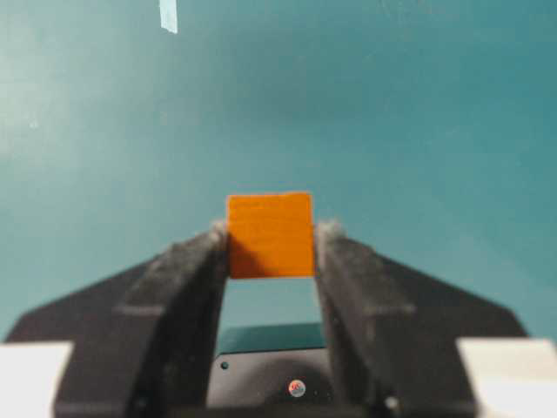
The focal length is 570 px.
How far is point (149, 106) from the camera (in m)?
0.39
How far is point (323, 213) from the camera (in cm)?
38.1
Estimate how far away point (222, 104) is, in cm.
39.1
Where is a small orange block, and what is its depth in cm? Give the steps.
Pixel: (270, 225)
Edges: (229, 236), (312, 233)
Size in the image = √((312 - 229)² + (236 - 233)²) = 83 px
Actual size ≈ 2.3 cm
Distance from the camera = focal length · actual size / size in the image = 570 · 2.3 / 83 = 15.8 cm
